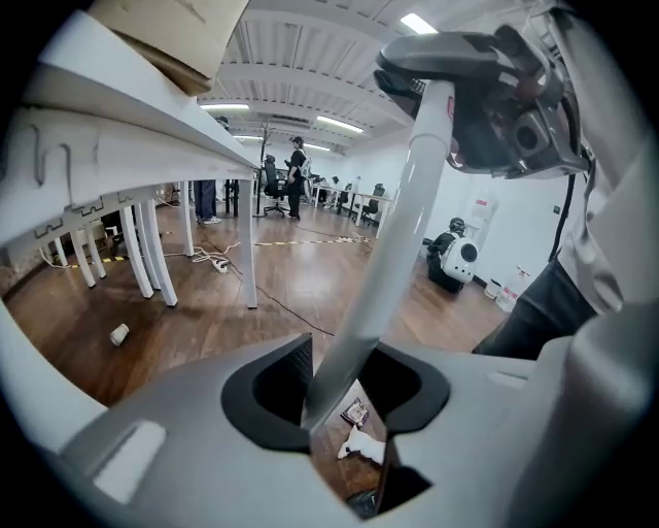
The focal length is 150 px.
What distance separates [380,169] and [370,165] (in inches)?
23.42

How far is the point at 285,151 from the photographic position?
4.834m

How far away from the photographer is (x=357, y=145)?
194.78 inches

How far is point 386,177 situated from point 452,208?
2212mm

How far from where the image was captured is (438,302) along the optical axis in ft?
4.027

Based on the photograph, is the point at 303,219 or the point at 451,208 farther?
the point at 303,219

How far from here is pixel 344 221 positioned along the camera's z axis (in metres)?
3.735

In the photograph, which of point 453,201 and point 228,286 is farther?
point 453,201

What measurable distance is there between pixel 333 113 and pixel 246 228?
5040mm

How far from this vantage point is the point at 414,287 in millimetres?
1416

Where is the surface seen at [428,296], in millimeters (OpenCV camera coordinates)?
(924, 354, 1295)

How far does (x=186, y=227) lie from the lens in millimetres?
1018

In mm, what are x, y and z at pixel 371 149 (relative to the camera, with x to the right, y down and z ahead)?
(1311, -3514, 4293)

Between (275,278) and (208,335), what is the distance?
617 mm

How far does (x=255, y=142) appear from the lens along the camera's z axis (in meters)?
4.597

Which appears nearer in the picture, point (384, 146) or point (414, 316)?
point (414, 316)

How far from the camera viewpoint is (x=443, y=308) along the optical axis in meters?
1.148
